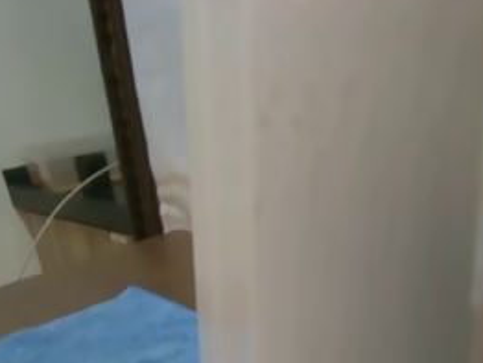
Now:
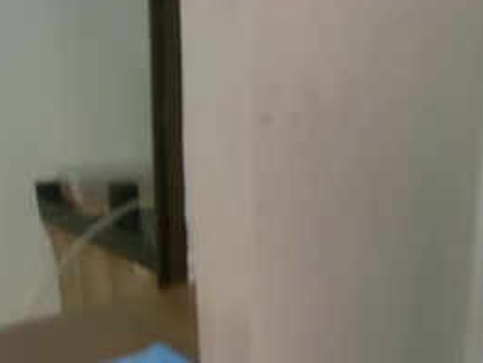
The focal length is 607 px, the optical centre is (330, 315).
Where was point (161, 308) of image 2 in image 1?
[136, 258]
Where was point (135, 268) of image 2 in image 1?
[112, 235]
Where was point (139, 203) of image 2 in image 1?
[108, 171]
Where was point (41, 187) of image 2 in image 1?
[9, 174]
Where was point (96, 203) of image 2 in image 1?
[66, 180]
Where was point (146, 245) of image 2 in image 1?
[119, 209]
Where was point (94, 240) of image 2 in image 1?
[69, 216]
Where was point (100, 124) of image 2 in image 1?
[60, 102]
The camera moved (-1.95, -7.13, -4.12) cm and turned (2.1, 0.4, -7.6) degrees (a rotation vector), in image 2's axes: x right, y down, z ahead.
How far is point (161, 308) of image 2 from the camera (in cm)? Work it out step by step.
In image 1: (136, 258)
Lens distortion: small
Corrected for the turn = (136, 258) rotated by (-2.1, -0.4, 7.6) degrees = (140, 255)
Shift in y = 255 - 308 = -53 px
Pixels from centre = 255 - 315 = -60 px
Depth = (focal length * move down - pixels from centre * move ahead) / shift = (607 * (-7.13) - (-60) * (-4.12)) / (-53) = (-4327.91 - 247.2) / (-53) = -4575.11 / (-53) = 86.3 cm
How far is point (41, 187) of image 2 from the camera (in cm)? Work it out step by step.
In image 1: (9, 174)
Lens distortion: small
Corrected for the turn = (9, 174) rotated by (-2.1, -0.4, 7.6) degrees = (26, 156)
Shift in y = 156 - 187 = -31 px
Pixels from centre = 156 - 315 = -159 px
Depth = (focal length * move down - pixels from centre * move ahead) / shift = (607 * (-7.13) - (-159) * (-4.12)) / (-31) = (-4327.91 - 655.08) / (-31) = -4982.99 / (-31) = 160.7 cm
